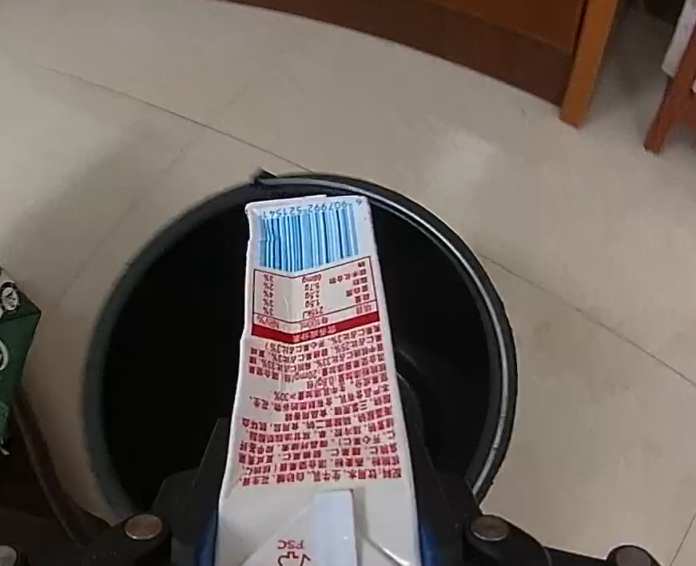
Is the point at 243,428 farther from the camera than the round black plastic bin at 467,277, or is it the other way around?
the round black plastic bin at 467,277
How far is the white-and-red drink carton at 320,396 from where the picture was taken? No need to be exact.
~10 centimeters
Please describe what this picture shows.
A gripper holds a white carton with red print and a blue barcode above a round black bin on a pale tiled floor, with wooden furniture in the background.
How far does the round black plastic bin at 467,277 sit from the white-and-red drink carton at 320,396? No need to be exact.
~18 centimeters
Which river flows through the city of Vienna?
The Danube
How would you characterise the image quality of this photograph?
Somewhat soft, with slight blur
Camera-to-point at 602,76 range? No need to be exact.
~64 centimeters
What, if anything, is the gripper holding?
An empty-looking drink carton
